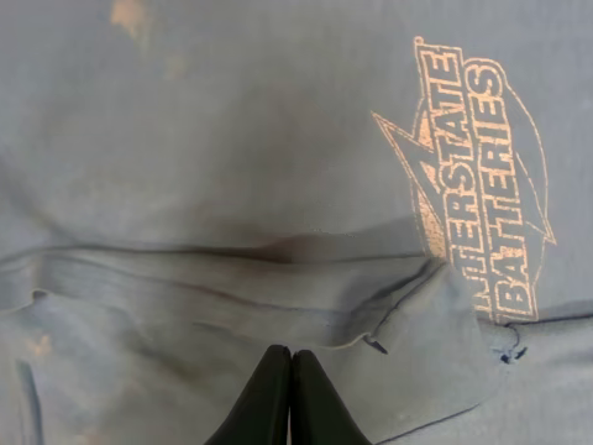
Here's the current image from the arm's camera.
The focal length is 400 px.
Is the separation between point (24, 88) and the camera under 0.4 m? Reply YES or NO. YES
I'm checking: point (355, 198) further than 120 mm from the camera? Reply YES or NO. YES
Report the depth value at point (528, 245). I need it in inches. Roughly 7 in from the viewpoint.
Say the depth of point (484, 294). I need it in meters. The camera is 0.17 m from point (484, 294).
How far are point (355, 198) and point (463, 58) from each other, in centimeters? ~7 cm
